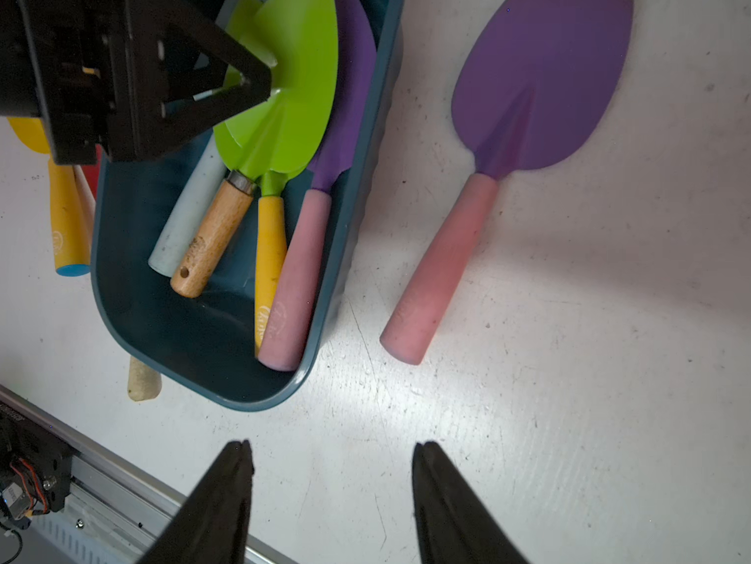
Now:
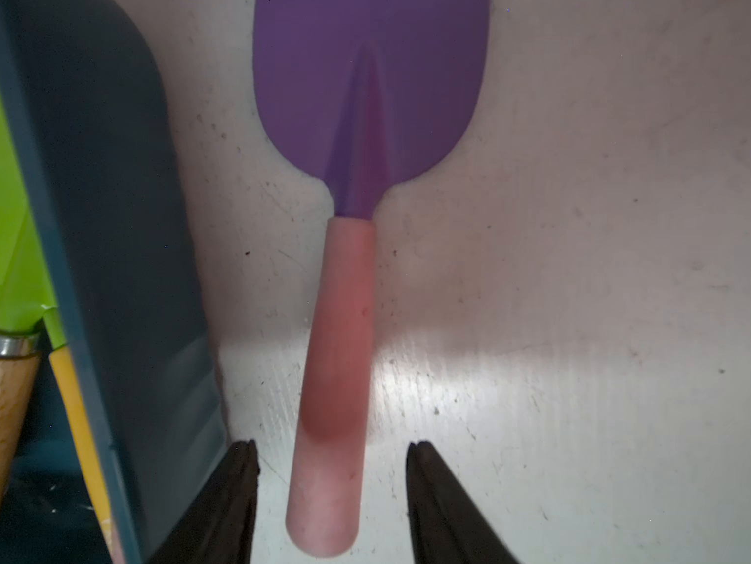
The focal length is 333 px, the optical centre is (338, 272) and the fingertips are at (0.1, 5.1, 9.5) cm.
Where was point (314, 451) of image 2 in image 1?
[419, 296]
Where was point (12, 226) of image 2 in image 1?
[256, 116]
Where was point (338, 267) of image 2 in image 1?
[469, 201]
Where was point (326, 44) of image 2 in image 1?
[508, 74]
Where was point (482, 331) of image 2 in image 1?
[539, 282]
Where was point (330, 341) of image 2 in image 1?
[448, 240]
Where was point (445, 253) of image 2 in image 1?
[533, 224]
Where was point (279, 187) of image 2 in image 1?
[442, 148]
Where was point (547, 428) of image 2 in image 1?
[559, 362]
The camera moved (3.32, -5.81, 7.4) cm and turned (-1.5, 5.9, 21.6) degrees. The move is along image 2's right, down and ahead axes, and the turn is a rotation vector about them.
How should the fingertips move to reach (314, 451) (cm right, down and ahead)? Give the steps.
Match in image 1: (419, 296)
Lens distortion: small
Without the rotation = (419, 296) rotated by (1.5, -5.9, -21.6) degrees = (386, 263)
Shift in y = 263 − 451 = -188 px
Pixels from centre = 263 − 272 = -9 px
Depth = (focal length × move down − pixels from centre × move ahead) ÷ shift = (333 × (-5.81) − (-9) × 7.4) ÷ (-188) = (-1934.73 − (-66.6)) ÷ (-188) = -1868.13 ÷ (-188) = 9.9 cm
Right of the camera ≈ -0.7 cm
Down from the camera ≈ 5.0 cm
From the fingertips = (right, down, depth) − fingertips = (-0.7, 5.0, 9.9) − (0.1, 5.1, 9.5) = (-0.8, -0.1, 0.4) cm
Would closing now pinch that exact spot? yes
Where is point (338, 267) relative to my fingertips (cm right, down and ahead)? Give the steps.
Match in image 1: (469, 201)
Lens distortion: small
Without the rotation = (469, 201) rotated by (1.5, -5.9, -21.6) degrees = (397, 158)
Shift in y = 158 − 267 = -109 px
Pixels from centre = 158 − 272 = -114 px
Depth = (focal length × move down − pixels from centre × move ahead) ÷ shift = (333 × (-5.81) − (-114) × 7.4) ÷ (-109) = (-1934.73 − (-843.6)) ÷ (-109) = -1091.13 ÷ (-109) = 10.0 cm
Right of the camera = (x − centre x) × depth ÷ focal length = (338 − 338) × 10.0 ÷ 333 = 0.0 cm
Down from the camera = (y − centre y) × depth ÷ focal length = (267 − 272) × 10.0 ÷ 333 = -0.2 cm
From the fingertips = (right, down, depth) − fingertips = (0.0, -0.2, 10.0) − (0.1, 5.1, 9.5) = (-0.1, -5.3, 0.5) cm
Would closing now pinch that exact spot? no
